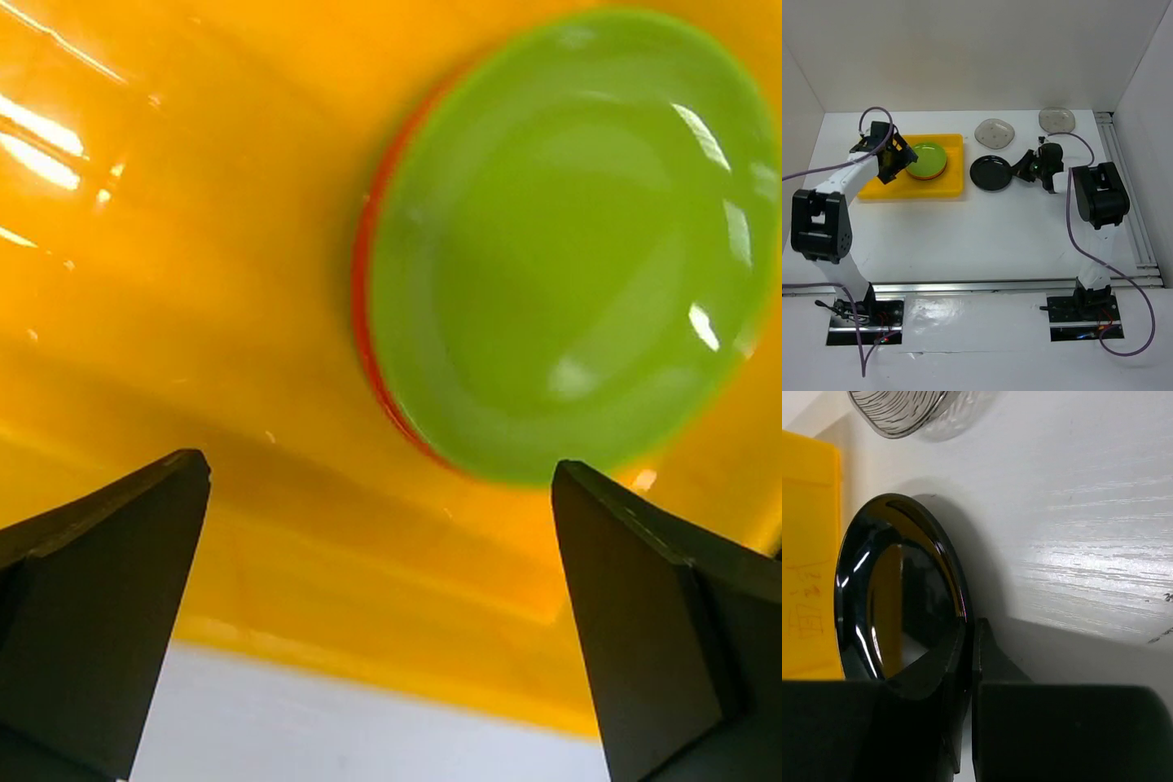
**Question:** Tell me how far into the scene the surface at 566,730 sits, measured from the camera. Give it in centimetres.
**Answer:** 24.7

**Question:** In this picture, how far from the camera is the surface at 7,158? Give it in centimetres.
**Answer:** 17.6

**Question:** In terms of distance from the camera, does the surface at 375,758 exceed the surface at 101,186? Return a boolean.
**Answer:** True

**Question:** From the lime-green plate at 582,245, how far is the surface at 375,758? Give it in centimetres.
**Answer:** 25.1

